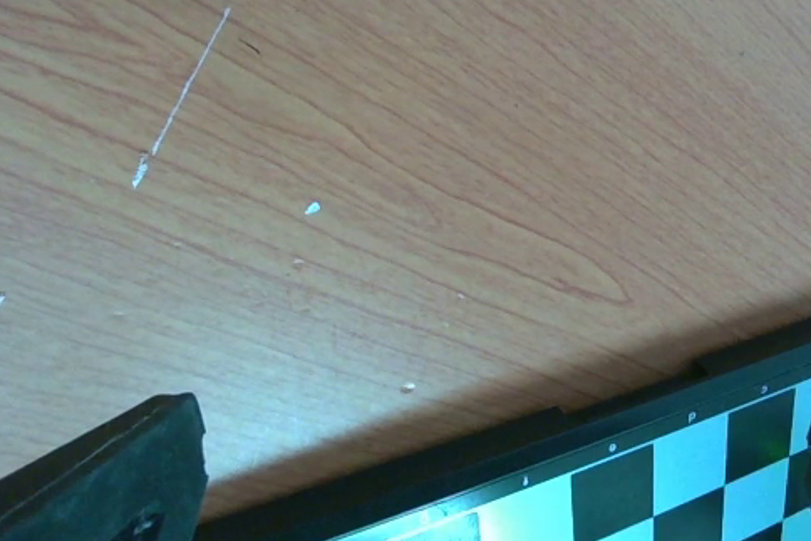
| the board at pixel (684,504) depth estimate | 9.2 inches |
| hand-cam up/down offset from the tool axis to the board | down by 4.9 inches |
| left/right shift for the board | right by 2.5 inches |
